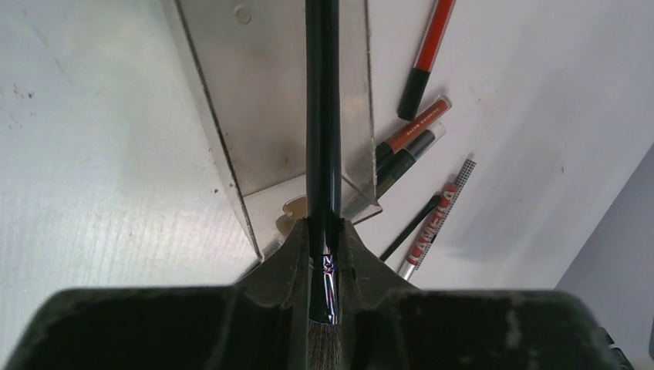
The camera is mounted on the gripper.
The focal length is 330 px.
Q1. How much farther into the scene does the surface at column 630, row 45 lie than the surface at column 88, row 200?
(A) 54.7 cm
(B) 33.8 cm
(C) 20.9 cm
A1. (C) 20.9 cm

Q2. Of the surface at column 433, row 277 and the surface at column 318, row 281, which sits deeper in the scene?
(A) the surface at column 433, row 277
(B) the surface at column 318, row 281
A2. (A) the surface at column 433, row 277

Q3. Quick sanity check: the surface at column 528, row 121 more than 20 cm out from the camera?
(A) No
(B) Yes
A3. (B) Yes

